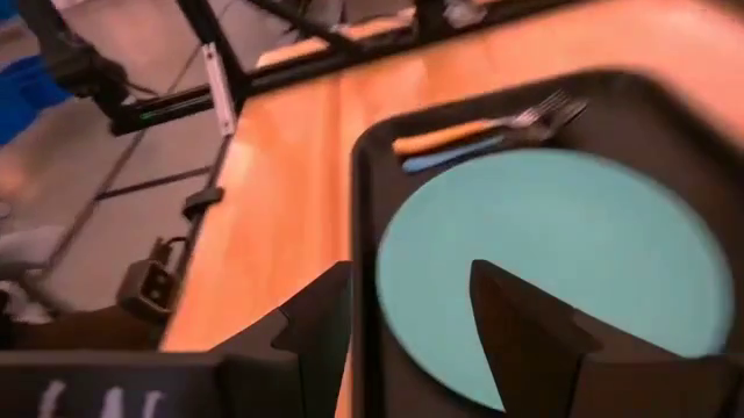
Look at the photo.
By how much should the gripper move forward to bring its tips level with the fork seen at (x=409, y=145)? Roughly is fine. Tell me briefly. 34 cm more.
